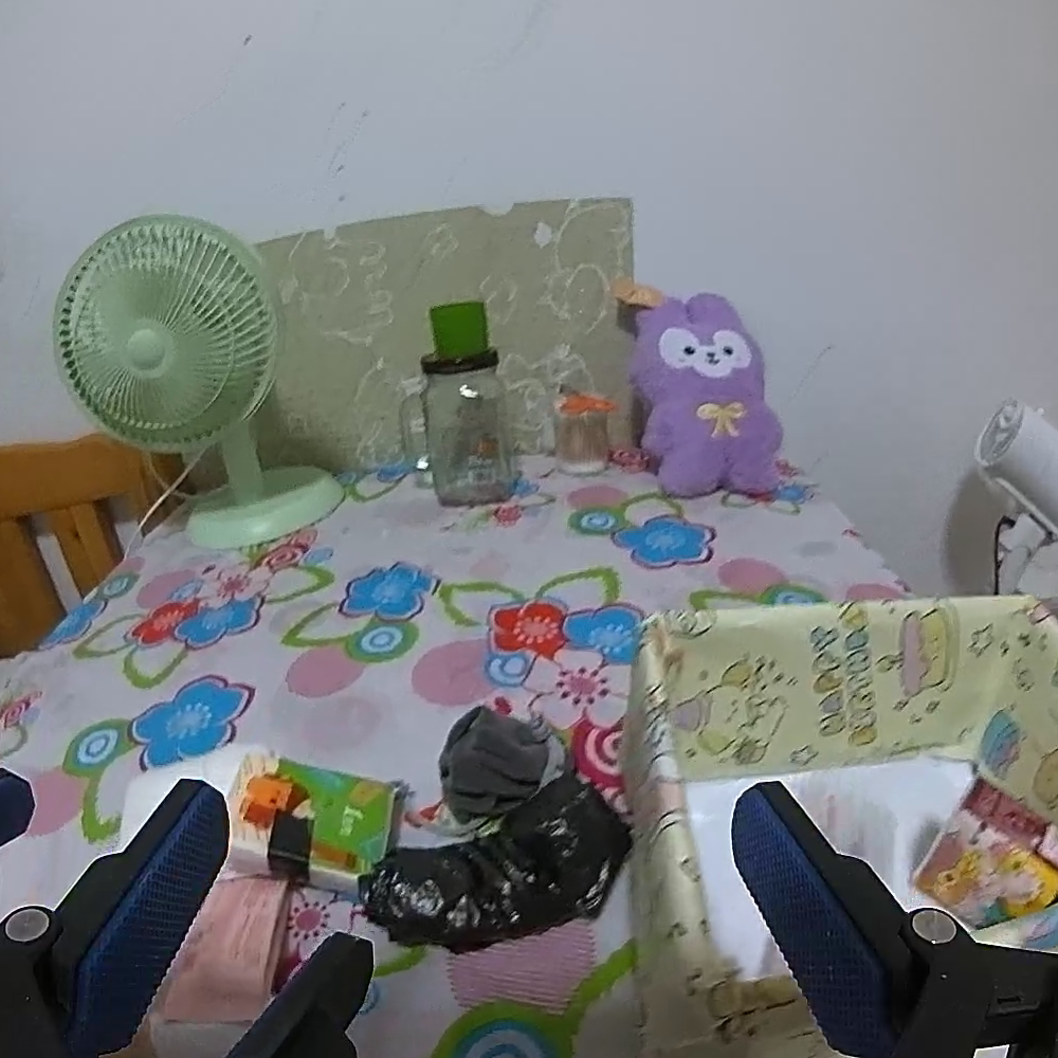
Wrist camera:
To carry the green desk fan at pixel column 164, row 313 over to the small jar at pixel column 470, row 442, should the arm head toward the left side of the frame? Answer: no
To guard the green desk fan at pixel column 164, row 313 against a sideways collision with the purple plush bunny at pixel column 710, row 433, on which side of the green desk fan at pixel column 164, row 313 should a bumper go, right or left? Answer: right
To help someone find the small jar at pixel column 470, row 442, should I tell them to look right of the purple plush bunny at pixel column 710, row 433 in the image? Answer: no
